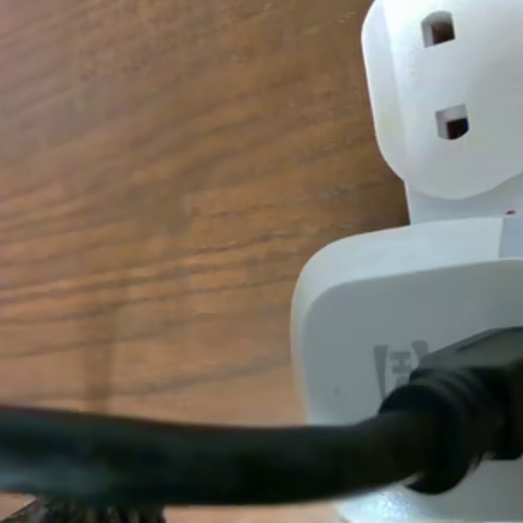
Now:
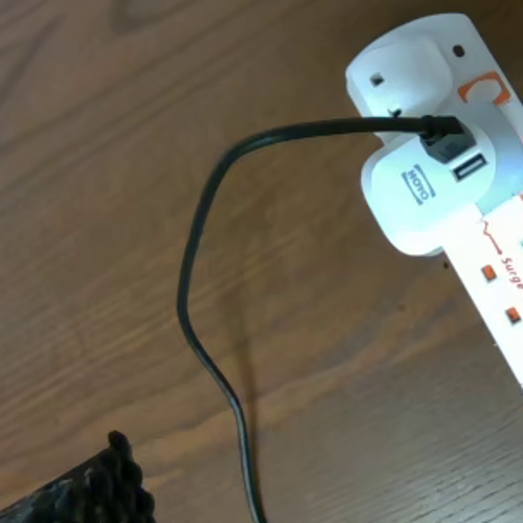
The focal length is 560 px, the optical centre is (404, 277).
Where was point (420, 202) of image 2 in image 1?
hidden
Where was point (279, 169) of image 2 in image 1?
[228, 128]
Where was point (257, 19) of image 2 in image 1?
out of view
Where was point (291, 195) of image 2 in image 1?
[234, 185]
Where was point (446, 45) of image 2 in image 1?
out of view
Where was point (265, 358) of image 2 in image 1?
hidden
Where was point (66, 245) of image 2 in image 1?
out of view
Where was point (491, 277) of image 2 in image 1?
out of view
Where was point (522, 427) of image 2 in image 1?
out of view
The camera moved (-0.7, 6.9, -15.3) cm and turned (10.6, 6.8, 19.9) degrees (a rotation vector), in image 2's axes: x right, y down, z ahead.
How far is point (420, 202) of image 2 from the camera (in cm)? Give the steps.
In image 1: hidden, so can't triangulate
Depth ≈ 22.9 cm
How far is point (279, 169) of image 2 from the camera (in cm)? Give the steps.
In image 1: (228, 128)
Lens distortion: small
Without the rotation = (228, 128) rotated by (-10.6, -6.8, -19.9) degrees = (133, 310)
Disparity in x = 133 - 279 = -146 px
Pixels from centre = 133 - 404 = -271 px
Depth = (focal length * move right - pixels from centre * move ahead) / disparity = (560 * (-0.7) - (-271) * (-15.3)) / (-146) = (-392 - 4146.3) / (-146) = -4538.3 / (-146) = 31.1 cm
